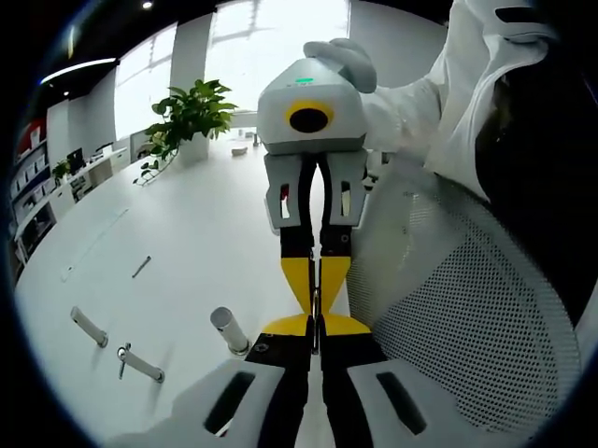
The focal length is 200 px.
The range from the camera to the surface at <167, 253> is 27 centimetres.
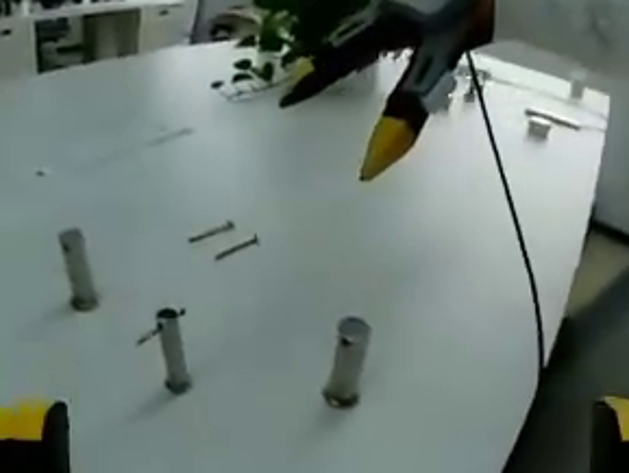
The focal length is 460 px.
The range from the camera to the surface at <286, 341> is 34 centimetres.
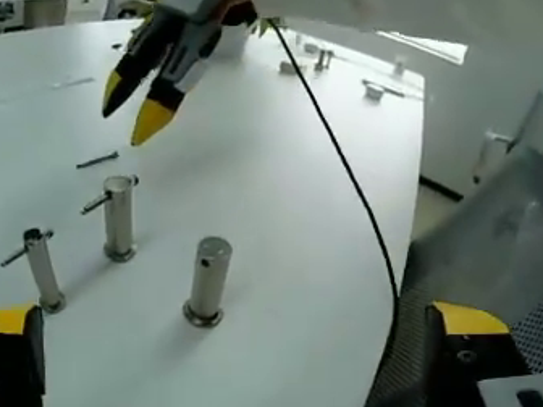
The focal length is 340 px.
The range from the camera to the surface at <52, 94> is 45 centimetres.
